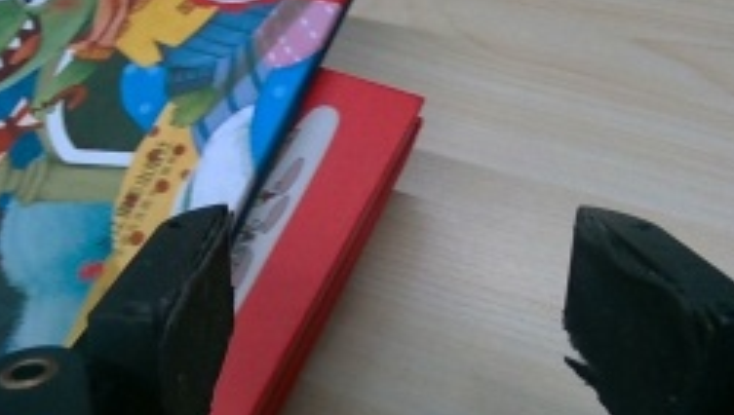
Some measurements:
[request] 2.4 in — is the red book at <340, 208> closer than that to the camera? Write 1 for yes and 0 for no.
[reply] 0
[request] does the point at <62, 290> sit further than 3 in away from the lens
Write 1 for yes and 0 for no.
[reply] 1
[request] Which is at a greater distance from the camera, the point at <7, 270> or the point at <21, 65>?
[reply] The point at <21, 65>
[request] In terms of depth, which comes first from the camera: the point at <369, 282> or the point at <612, 27>?
[reply] The point at <369, 282>
[request] please estimate depth for the point at <89, 71>
[reply] 6.6 in
[request] Find the depth of the point at <568, 83>.
[reply] 8.4 in
[request] Quick check: how far is the point at <21, 65> from the red book at <340, 208>?
[reply] 3.9 in
